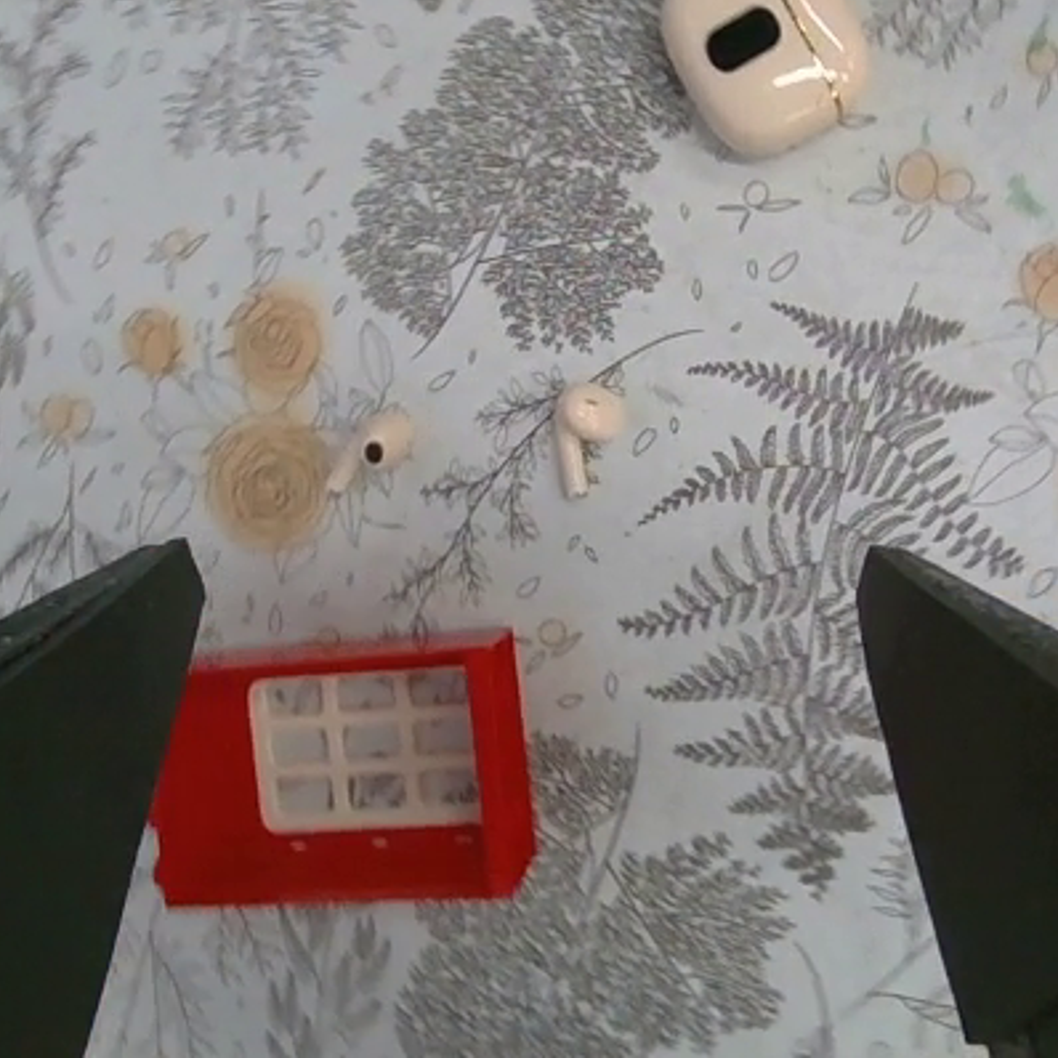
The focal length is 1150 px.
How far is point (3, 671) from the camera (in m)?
0.10
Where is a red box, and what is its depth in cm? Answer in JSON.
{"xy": [309, 719], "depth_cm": 32.8}
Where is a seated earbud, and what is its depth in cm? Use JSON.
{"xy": [378, 447], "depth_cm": 31.3}
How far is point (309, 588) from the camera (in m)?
0.33
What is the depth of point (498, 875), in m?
0.28
